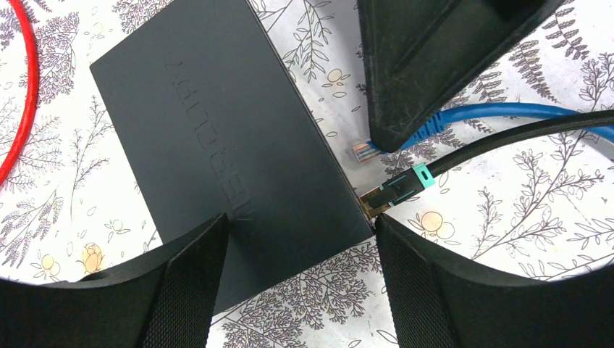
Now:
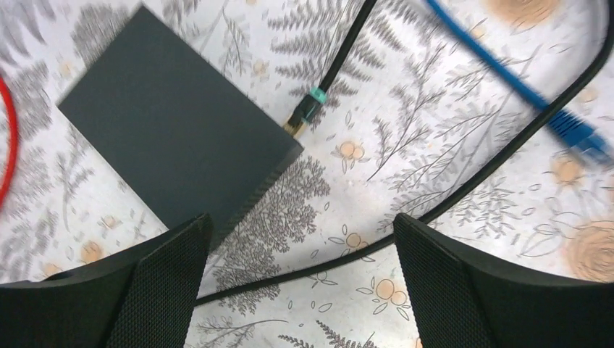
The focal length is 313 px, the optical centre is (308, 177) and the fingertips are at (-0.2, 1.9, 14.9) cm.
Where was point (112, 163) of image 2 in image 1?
[131, 157]
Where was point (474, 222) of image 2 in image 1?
out of view
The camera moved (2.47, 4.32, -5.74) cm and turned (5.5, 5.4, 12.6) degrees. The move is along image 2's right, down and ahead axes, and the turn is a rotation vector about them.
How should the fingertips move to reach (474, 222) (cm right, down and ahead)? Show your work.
Same point in image 1: out of view, so can't triangulate
Depth by eye ≈ 19.5 cm
Right of the camera ≈ 10.5 cm
Down from the camera ≈ 2.8 cm
Offset = (right, down, depth) - fingertips = (10.5, 2.8, 19.5) - (-0.2, 1.9, 14.9) = (10.7, 0.9, 4.6) cm
Would closing now pinch that exact spot? no
